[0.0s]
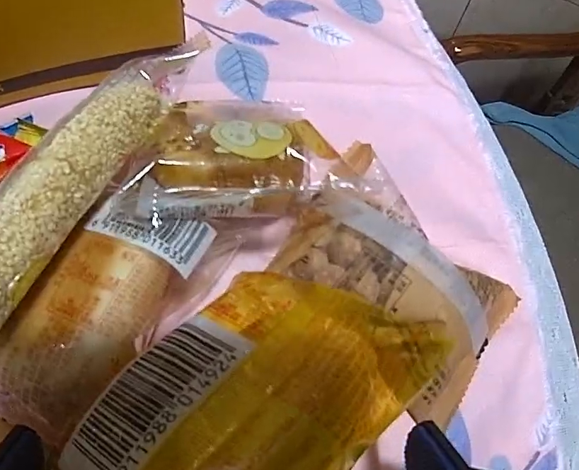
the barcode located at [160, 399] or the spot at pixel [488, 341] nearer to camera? barcode located at [160, 399]
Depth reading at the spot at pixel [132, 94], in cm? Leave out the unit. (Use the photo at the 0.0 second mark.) 12.7
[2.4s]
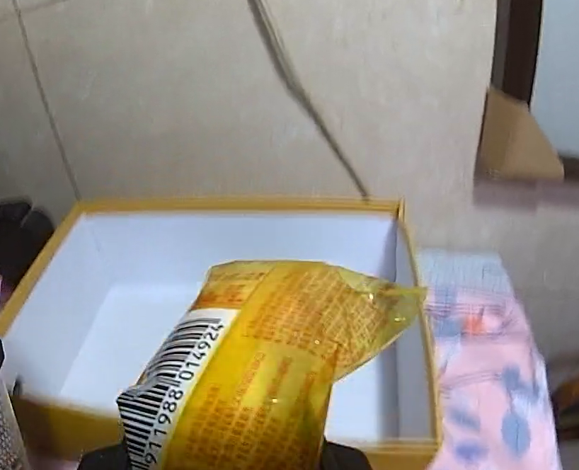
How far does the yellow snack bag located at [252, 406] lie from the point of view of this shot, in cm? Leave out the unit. 8.4
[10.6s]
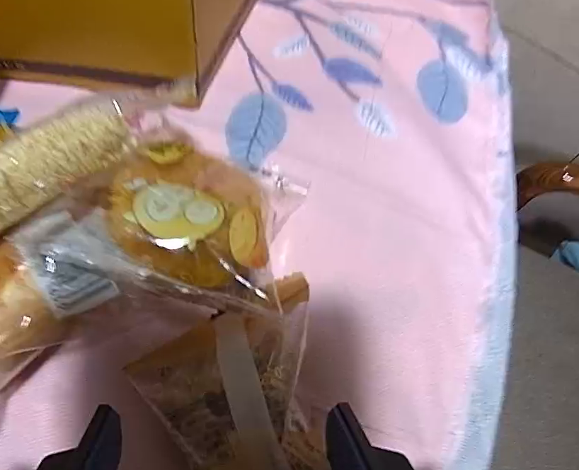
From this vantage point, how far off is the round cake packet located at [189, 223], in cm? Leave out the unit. 11.8
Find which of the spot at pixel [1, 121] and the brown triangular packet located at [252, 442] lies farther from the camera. spot at pixel [1, 121]
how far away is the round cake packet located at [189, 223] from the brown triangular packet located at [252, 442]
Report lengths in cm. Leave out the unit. 6.2
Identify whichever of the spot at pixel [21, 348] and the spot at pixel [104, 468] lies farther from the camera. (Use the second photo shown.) spot at pixel [21, 348]
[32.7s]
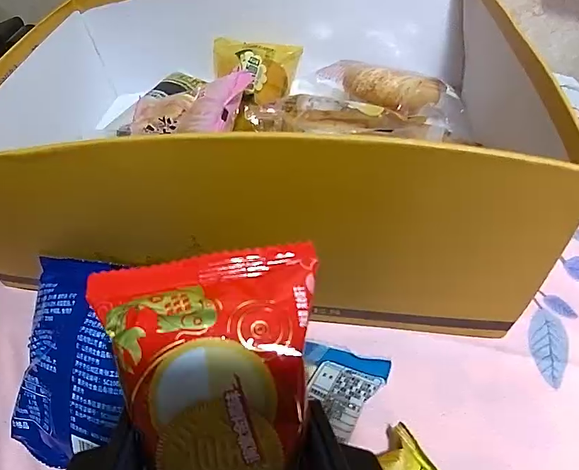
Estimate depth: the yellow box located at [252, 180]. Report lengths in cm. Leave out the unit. 14.6
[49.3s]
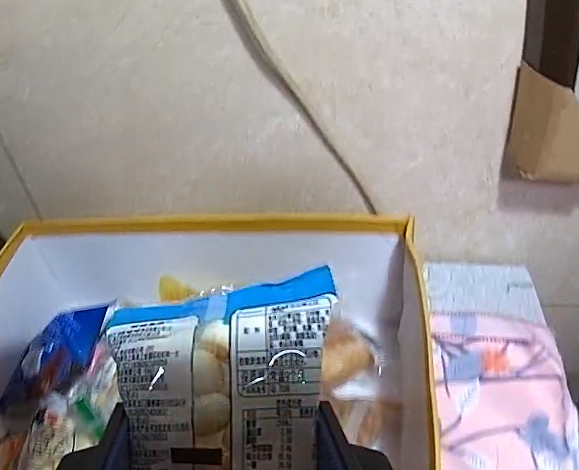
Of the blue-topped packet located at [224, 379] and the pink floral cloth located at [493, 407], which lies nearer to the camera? blue-topped packet
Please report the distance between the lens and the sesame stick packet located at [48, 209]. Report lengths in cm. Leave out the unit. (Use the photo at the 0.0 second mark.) 10.4
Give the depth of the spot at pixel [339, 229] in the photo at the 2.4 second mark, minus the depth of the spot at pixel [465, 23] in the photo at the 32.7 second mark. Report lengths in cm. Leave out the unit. 12.7
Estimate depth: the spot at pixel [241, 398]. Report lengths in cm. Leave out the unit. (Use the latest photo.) 10.6
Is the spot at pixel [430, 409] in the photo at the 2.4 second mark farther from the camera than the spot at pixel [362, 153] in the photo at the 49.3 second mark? no
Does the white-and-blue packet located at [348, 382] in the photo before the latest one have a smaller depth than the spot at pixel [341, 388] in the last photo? yes
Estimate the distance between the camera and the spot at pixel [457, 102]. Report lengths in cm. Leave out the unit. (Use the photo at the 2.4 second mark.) 40.9
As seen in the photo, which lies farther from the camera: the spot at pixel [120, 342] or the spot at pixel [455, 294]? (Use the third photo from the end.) spot at pixel [455, 294]
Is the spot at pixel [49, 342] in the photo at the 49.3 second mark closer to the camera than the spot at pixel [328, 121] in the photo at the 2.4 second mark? yes
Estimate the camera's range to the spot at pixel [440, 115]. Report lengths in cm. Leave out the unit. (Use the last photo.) 33.3
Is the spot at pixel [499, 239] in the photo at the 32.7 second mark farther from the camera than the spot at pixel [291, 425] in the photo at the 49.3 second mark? yes
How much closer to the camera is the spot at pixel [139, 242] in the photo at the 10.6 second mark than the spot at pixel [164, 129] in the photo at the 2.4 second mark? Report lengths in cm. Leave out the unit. 33.4
